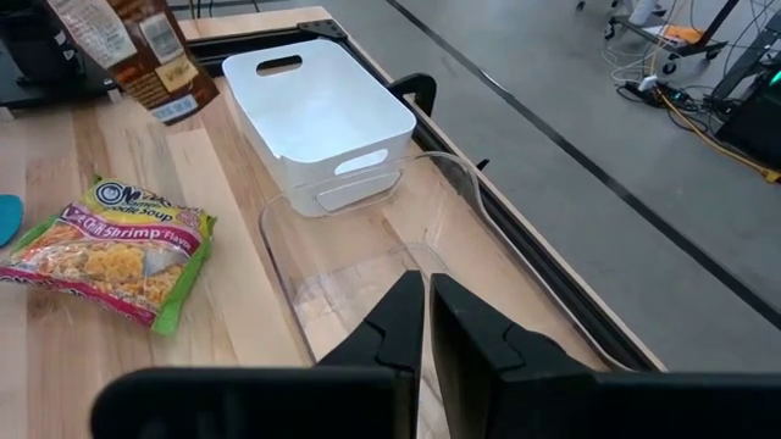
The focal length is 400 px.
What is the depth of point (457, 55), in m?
2.58
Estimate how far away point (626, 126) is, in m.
2.23
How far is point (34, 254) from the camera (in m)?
0.30
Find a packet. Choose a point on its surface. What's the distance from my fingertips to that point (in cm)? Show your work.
Where the fingertips would meet: pixel (428, 289), depth ≈ 10.9 cm
Packet: pixel (117, 251), depth ≈ 29.9 cm
Ahead = object depth - fingertip depth = 29.9 - 10.9 = 19.0 cm
Right of the fingertips ≈ -21.7 cm
Down from the fingertips ≈ 0.5 cm
Distance = √(ahead² + right² + down²) = √(19.0² + (-21.7)² + 0.5²) = 28.8 cm
